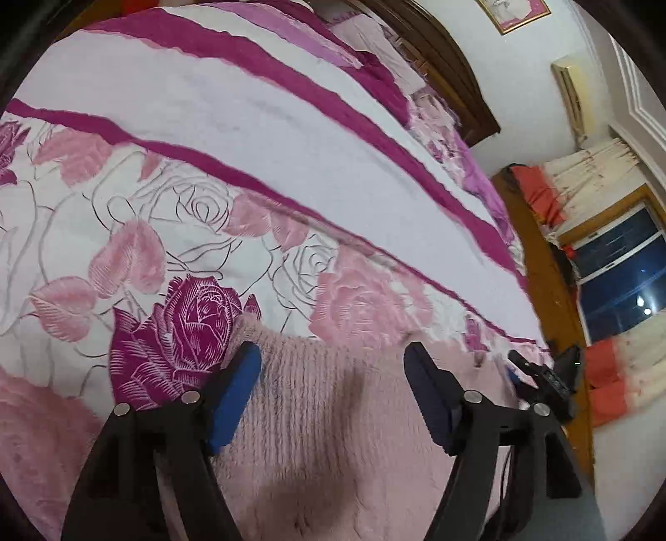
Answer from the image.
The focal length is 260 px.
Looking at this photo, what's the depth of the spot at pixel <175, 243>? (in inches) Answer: 4.4 in
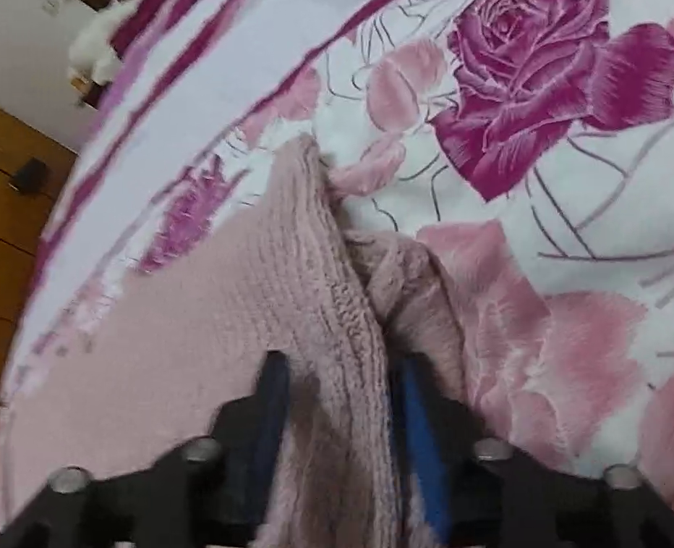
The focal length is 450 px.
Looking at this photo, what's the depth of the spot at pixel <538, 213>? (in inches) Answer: 3.9 in
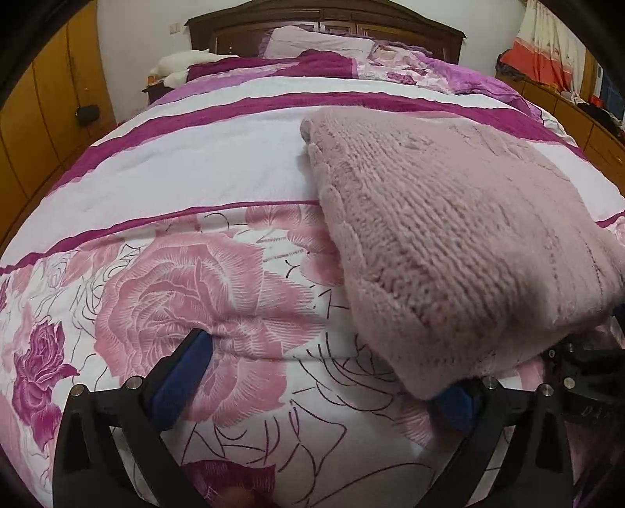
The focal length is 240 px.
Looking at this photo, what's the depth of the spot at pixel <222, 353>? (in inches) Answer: 3.2 in
